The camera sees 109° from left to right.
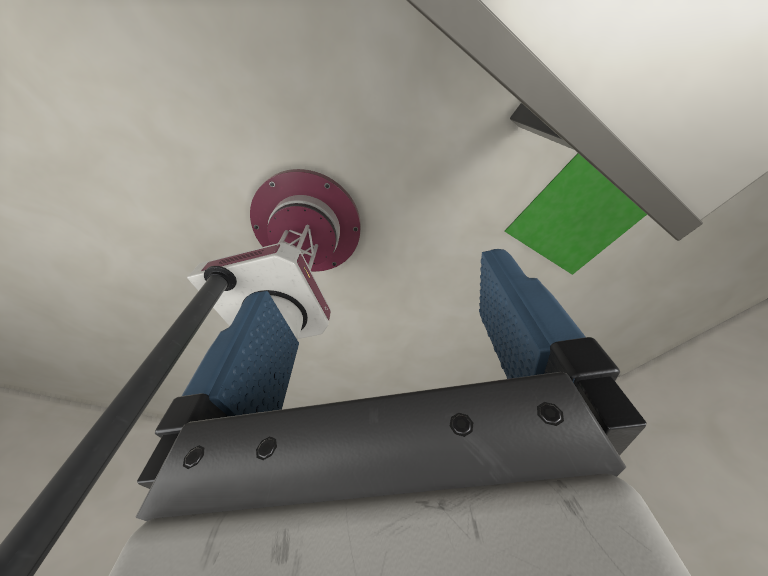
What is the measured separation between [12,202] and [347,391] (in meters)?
2.326

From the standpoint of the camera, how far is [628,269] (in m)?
1.720

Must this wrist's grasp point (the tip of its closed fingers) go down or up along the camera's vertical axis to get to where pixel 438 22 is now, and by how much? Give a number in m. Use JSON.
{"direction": "up", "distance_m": 0.367}

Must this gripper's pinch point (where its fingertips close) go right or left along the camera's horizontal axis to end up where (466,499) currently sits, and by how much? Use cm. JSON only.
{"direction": "right", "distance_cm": 1.7}

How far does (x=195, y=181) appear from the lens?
4.309ft

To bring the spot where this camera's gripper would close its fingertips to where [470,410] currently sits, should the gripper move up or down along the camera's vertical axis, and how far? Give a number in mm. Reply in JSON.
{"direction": "down", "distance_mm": 19}

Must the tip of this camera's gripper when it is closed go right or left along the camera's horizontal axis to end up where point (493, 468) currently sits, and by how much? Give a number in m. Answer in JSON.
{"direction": "right", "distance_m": 0.022}

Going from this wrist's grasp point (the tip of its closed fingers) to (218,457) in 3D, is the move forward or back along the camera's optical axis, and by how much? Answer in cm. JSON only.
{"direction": "back", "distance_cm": 6.9}

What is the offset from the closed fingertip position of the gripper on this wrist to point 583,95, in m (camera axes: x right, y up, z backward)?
(0.317, 0.310, -0.302)

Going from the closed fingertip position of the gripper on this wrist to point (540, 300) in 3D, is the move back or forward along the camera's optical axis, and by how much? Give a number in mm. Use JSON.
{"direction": "back", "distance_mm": 44}

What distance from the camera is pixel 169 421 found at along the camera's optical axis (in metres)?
0.078

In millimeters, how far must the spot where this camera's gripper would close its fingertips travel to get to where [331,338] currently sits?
1986

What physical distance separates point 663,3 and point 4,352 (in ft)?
12.136

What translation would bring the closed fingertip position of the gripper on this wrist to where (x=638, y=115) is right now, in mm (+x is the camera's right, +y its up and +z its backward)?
(421, 291, -321)

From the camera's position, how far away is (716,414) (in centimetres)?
190.9

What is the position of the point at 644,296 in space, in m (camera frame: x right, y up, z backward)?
(1.771, -0.058, -1.868)

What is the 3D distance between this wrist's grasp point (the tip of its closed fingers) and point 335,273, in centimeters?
157.3

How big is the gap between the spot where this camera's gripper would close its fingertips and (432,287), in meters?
1.664

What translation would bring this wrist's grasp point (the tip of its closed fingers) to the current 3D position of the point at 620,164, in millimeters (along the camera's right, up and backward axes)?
(429, 230, -364)

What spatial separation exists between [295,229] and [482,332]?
1.503 m
